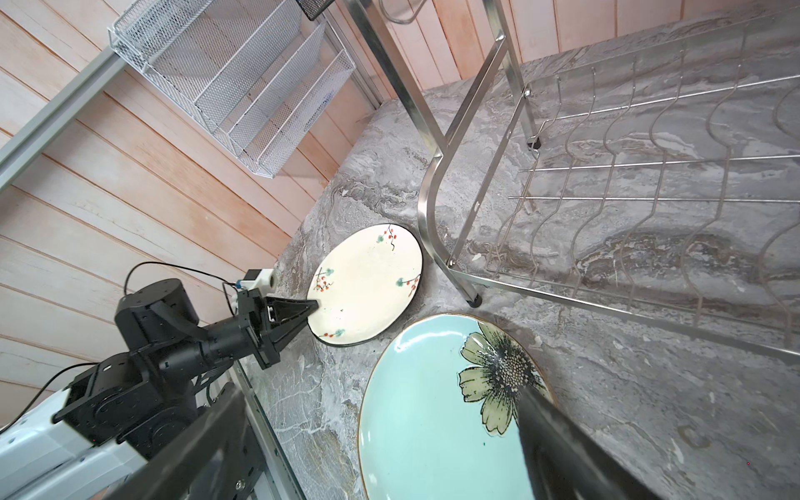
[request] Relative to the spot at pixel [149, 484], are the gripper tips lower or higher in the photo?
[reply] In the photo, the gripper tips appear higher than the spot at pixel [149, 484].
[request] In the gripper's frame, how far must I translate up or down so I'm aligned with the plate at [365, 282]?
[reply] Move 6.3 in down.
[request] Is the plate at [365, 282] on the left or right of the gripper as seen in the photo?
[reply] Left, judging by the image.
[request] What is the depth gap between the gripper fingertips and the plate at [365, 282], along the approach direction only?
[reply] 12.4 in or so.
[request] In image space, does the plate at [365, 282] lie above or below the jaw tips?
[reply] In the photo, the plate at [365, 282] is above the jaw tips.
